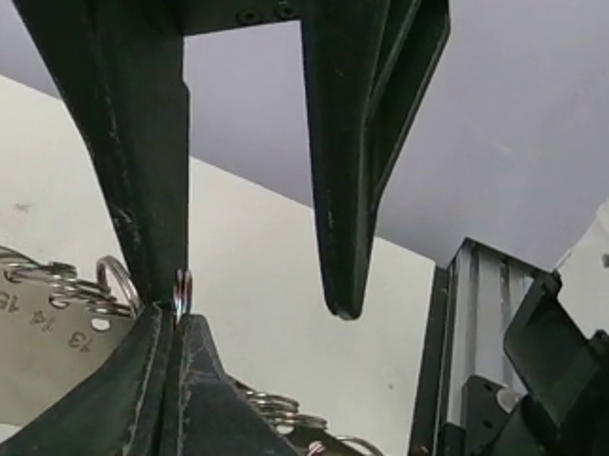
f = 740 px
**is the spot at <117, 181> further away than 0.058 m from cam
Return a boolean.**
true

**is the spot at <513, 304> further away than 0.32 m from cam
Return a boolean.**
true

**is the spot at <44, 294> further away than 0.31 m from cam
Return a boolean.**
false

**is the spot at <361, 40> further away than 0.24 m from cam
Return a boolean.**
false

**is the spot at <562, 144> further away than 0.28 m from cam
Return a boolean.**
true

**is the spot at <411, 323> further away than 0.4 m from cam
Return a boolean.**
true

